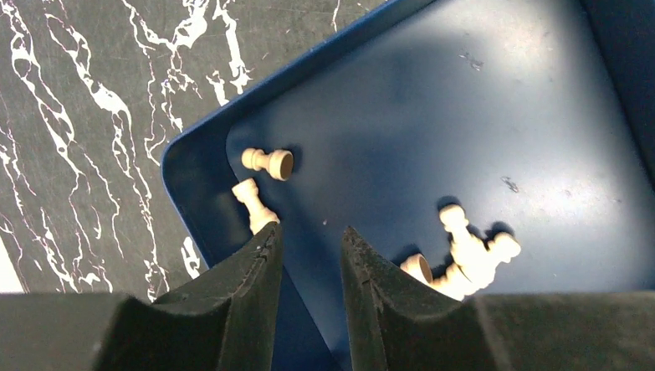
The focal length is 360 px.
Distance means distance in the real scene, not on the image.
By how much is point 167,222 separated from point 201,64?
11.0cm

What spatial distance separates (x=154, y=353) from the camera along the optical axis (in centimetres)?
3.8

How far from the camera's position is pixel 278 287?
0.419ft

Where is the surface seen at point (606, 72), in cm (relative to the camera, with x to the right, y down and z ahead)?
(11.3, -4.6, 14.9)

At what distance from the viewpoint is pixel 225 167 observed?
0.687ft

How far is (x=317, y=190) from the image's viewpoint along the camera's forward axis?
0.20 metres

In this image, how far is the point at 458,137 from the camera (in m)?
0.17

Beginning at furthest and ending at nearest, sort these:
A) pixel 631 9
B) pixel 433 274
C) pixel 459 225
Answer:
pixel 433 274 > pixel 459 225 > pixel 631 9

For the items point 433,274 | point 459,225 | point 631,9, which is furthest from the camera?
point 433,274

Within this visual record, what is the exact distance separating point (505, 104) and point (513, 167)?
29mm

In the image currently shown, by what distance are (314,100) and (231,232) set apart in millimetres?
83

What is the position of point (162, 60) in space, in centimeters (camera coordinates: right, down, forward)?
(-9.8, -7.4, 21.1)

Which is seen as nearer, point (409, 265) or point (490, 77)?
point (490, 77)

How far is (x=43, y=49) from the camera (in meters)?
0.24

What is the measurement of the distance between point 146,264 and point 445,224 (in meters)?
0.21

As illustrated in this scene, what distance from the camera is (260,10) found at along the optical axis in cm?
18.6

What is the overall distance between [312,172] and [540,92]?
0.374 ft

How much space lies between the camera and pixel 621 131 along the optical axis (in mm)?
153

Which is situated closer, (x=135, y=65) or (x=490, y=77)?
(x=490, y=77)

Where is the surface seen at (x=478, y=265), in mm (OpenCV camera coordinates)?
(72, 38, 174)

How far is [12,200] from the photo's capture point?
29.1 centimetres

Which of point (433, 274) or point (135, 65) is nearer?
point (433, 274)

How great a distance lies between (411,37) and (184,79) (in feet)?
0.43
